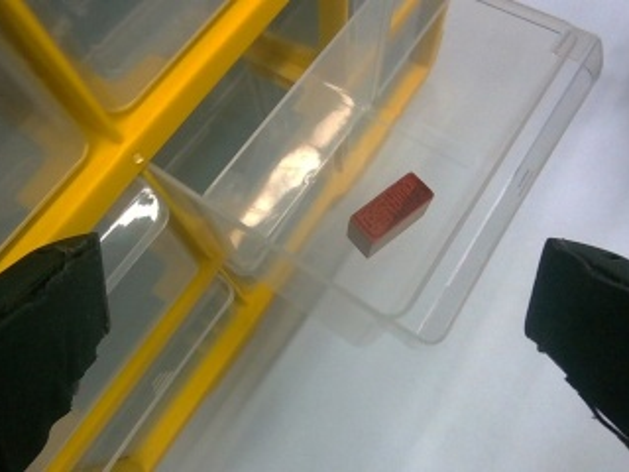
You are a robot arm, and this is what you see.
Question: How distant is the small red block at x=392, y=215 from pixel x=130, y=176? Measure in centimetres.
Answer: about 10.9 centimetres

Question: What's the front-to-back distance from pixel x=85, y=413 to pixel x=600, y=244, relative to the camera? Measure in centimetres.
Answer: about 15.2 centimetres

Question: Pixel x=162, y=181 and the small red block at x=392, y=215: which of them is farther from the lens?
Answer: the small red block at x=392, y=215

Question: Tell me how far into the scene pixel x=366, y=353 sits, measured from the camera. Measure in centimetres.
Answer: about 30.2 centimetres

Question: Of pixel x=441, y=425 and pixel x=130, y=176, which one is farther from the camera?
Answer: pixel x=441, y=425

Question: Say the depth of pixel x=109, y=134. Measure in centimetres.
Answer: about 11.1 centimetres

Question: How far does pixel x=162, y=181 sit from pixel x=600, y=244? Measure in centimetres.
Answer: about 32.0 centimetres

